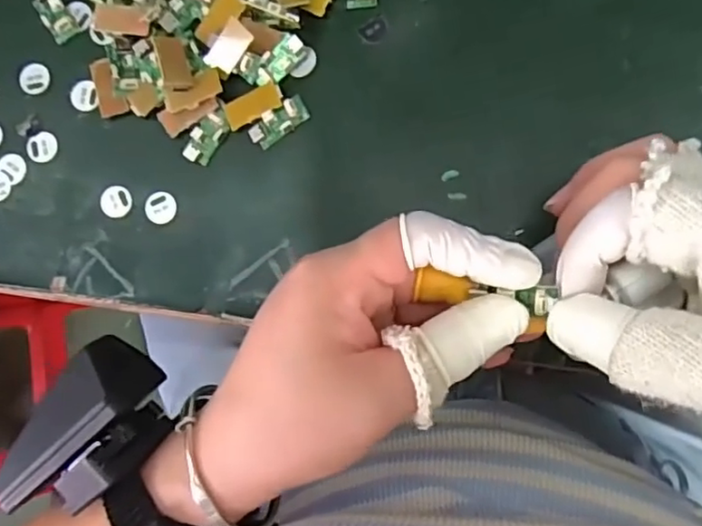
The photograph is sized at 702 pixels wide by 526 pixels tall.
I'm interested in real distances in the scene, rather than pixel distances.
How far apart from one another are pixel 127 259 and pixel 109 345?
0.116m

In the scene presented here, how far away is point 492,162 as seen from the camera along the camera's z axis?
1.011 feet

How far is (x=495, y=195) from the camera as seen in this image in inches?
12.04

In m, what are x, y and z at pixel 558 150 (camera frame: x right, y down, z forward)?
(0.107, -0.058, 0.307)

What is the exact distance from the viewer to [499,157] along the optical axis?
1.011ft

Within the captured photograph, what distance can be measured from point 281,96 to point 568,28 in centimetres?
15.3

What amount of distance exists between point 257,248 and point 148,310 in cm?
6.8

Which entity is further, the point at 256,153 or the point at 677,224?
the point at 256,153

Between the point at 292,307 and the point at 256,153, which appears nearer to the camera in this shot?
the point at 292,307

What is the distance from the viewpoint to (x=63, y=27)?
35.0 cm

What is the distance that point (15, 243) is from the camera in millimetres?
341

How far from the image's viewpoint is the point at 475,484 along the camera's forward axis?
281 mm

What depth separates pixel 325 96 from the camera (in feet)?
1.038

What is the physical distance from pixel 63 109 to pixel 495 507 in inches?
12.03

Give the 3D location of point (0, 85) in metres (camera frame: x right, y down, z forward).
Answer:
(-0.195, -0.099, 0.354)

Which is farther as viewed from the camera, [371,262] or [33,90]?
[33,90]

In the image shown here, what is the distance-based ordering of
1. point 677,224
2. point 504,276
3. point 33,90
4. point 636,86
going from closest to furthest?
point 677,224
point 504,276
point 636,86
point 33,90

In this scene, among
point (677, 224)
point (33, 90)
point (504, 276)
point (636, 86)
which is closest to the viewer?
point (677, 224)

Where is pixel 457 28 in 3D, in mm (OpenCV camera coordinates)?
(56, -122, 314)

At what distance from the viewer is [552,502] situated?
275 millimetres

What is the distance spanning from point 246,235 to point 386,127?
0.092 m

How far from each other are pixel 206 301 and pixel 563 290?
7.36 inches

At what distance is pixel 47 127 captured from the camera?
1.139ft
